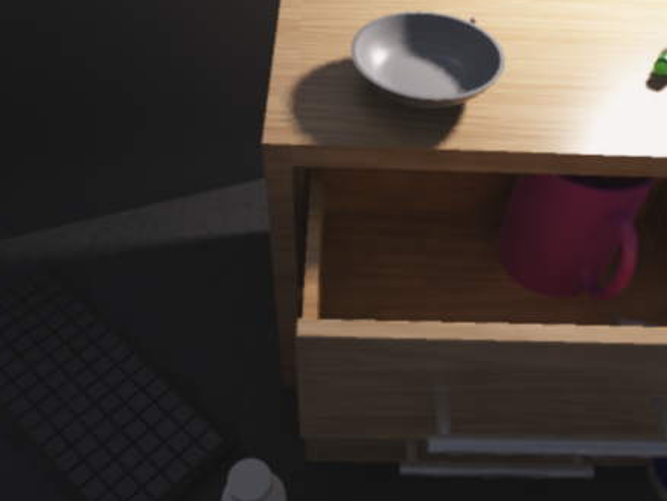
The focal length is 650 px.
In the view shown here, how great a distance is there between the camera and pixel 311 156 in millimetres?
411

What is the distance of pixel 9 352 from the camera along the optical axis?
635 mm

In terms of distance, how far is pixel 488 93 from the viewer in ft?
1.451

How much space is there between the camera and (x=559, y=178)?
1.405ft

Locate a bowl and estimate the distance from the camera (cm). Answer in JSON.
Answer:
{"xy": [427, 58], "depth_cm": 46.0}

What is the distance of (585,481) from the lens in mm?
574

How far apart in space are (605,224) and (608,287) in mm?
44

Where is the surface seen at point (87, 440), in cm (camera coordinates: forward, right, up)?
(57.7, -21.7, -16.8)

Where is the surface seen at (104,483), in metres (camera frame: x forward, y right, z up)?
(0.555, -0.195, -0.199)

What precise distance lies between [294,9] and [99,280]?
375 mm

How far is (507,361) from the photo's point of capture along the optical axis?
1.151 feet

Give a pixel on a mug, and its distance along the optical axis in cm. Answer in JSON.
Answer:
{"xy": [571, 232], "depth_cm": 45.1}

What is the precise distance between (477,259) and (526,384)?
175 millimetres

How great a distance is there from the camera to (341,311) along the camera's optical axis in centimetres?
49.4

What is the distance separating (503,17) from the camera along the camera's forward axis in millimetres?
506
